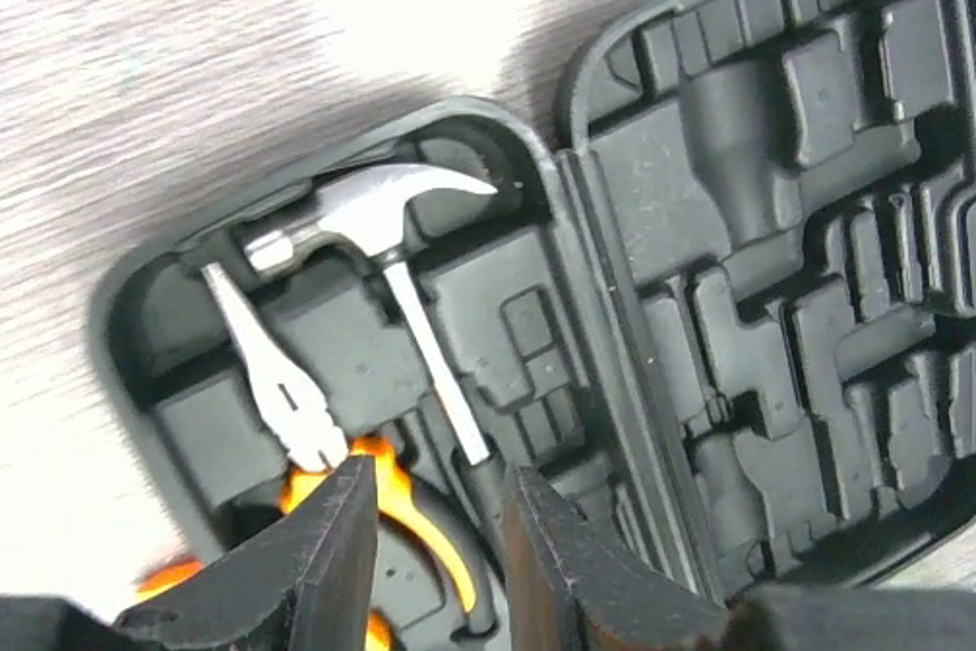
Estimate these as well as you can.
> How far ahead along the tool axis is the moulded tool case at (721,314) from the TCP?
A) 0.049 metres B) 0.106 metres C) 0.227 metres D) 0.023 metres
B) 0.106 metres
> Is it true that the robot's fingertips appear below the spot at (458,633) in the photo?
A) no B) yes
A) no
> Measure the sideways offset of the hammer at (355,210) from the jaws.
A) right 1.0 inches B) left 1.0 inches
B) left 1.0 inches
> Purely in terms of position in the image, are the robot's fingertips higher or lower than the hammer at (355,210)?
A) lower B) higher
A) lower
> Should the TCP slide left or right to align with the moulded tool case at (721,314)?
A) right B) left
A) right
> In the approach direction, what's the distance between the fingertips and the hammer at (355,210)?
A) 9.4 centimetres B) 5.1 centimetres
A) 9.4 centimetres
